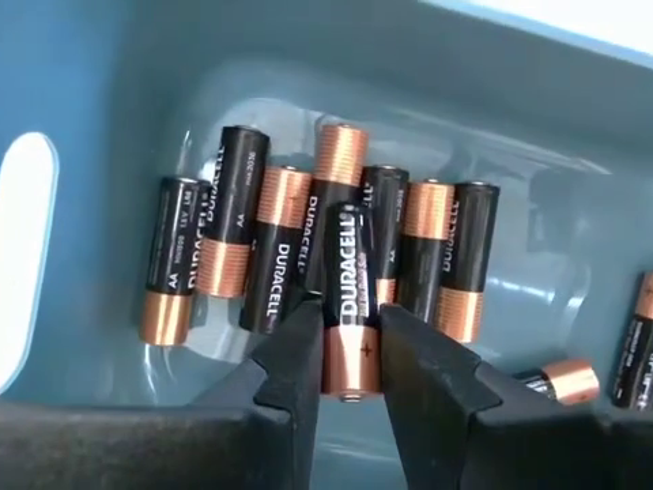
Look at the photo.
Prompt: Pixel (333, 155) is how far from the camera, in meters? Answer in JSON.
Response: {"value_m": 0.121}

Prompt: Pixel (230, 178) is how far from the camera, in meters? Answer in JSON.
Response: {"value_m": 0.118}

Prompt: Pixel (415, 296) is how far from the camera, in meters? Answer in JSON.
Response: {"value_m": 0.128}

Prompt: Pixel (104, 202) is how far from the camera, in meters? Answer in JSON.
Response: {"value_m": 0.106}

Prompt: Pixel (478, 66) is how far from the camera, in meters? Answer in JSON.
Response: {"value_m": 0.105}

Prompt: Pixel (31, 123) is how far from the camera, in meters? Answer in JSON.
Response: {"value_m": 0.073}

